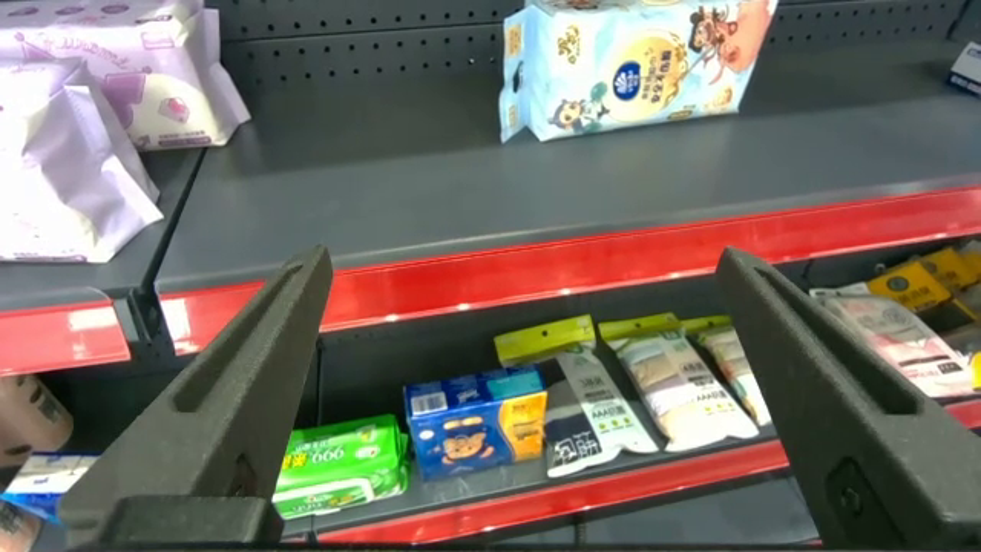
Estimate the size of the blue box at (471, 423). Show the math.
Actual size ≈ 15.7 cm
Endpoints: (411, 434), (544, 410)
Apparent size = √((544 - 411)² + (434 - 410)²) = 135 px
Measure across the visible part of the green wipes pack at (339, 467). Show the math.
Actual size ≈ 9.9 cm
Endpoints: (332, 425), (346, 507)
Apparent size = √((346 - 332)² + (507 - 425)²) = 83 px
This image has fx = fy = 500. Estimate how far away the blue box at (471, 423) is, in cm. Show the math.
Depth = focal length × actual size / apparent size = 500 × 15.7 / 135 = 58.1 cm
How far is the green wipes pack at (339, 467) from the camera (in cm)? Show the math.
Depth = focal length × actual size / apparent size = 500 × 9.9 / 83 = 59.6 cm
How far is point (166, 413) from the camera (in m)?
0.078
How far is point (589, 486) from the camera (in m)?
0.645
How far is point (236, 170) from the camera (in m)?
0.421
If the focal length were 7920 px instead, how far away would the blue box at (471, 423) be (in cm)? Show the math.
Depth = focal length × actual size / apparent size = 7920 × 15.7 / 135 = 921.1 cm
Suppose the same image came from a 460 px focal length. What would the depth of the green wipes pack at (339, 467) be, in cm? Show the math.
Depth = focal length × actual size / apparent size = 460 × 9.9 / 83 = 54.9 cm
